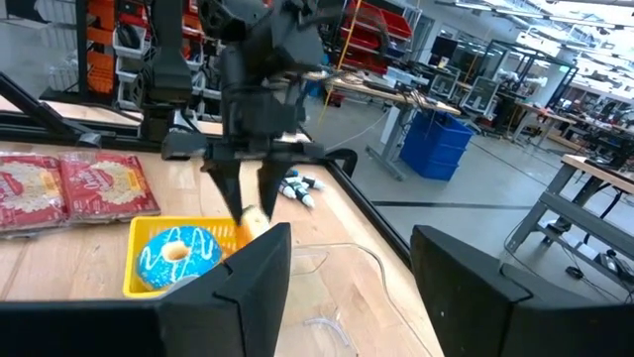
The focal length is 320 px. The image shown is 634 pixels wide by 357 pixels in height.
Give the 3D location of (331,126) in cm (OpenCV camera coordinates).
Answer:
(15.0, -63.3, 378.7)

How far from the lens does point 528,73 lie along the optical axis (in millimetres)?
5086

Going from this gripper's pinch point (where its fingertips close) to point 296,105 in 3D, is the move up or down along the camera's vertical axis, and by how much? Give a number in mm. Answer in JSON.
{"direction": "up", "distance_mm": 94}

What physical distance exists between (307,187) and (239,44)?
1.116ft

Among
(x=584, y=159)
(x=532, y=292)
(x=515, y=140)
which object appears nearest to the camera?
(x=532, y=292)

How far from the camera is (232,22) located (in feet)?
1.069

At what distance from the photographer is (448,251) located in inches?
3.21

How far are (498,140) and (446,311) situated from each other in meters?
6.498

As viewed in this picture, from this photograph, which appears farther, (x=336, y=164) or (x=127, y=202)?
(x=336, y=164)

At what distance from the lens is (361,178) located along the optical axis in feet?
9.188

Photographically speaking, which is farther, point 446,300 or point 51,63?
point 51,63

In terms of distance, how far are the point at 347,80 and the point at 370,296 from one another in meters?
2.231

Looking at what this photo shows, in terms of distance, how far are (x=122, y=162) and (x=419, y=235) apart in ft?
1.759

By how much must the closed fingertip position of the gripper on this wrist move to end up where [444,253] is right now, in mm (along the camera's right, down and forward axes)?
(22, 0, -27)

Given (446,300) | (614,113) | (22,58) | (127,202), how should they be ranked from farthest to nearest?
(614,113), (22,58), (127,202), (446,300)

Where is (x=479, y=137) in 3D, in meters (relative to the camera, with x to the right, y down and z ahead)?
(2.787, -0.737, 5.495)

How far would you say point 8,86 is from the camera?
1.505ft

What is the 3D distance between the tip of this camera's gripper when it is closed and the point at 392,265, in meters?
0.432

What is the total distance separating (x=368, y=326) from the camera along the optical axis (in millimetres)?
388

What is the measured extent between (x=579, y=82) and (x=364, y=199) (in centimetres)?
594.5

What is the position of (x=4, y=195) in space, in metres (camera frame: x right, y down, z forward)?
(-0.371, 0.019, 0.374)

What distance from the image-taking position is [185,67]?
0.536 meters

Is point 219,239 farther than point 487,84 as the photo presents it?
No

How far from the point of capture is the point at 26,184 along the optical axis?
402 mm

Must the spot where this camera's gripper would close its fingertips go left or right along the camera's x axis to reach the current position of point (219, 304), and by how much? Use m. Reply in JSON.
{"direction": "left", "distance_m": 0.027}

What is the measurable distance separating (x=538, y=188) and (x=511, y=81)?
6.587 feet

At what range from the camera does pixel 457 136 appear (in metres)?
3.073
